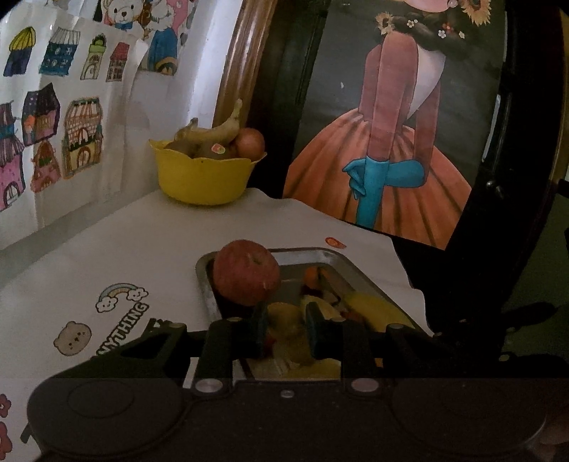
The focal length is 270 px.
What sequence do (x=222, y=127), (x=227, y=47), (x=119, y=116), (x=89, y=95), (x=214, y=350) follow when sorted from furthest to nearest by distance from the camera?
(x=227, y=47)
(x=222, y=127)
(x=119, y=116)
(x=89, y=95)
(x=214, y=350)

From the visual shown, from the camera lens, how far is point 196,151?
1.322 ft

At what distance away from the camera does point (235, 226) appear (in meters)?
0.424

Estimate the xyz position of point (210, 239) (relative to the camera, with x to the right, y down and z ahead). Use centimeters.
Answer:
(-10.8, -0.8, 37.0)

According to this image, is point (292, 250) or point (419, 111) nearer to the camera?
point (292, 250)

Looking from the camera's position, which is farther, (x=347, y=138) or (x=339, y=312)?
(x=347, y=138)

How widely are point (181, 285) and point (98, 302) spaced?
0.095 m

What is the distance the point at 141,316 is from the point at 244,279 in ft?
0.346

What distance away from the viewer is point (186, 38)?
390mm

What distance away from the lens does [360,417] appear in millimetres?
47

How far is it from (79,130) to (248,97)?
369 mm

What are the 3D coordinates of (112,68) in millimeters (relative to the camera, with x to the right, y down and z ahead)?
(-248, -252, 253)

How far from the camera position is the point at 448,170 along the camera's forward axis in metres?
0.711

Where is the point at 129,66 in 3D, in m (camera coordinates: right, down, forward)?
(-0.241, -0.274, 0.286)

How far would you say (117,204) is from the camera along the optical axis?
0.382 meters

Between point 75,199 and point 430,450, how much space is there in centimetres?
41.2

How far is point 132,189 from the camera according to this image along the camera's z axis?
0.417 m

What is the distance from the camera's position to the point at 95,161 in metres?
0.296

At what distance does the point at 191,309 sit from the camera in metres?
0.243

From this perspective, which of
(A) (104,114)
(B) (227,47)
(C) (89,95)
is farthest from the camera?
(B) (227,47)

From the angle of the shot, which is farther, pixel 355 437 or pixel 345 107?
pixel 345 107

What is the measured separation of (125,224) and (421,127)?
2.606 ft

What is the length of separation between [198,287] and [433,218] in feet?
2.583
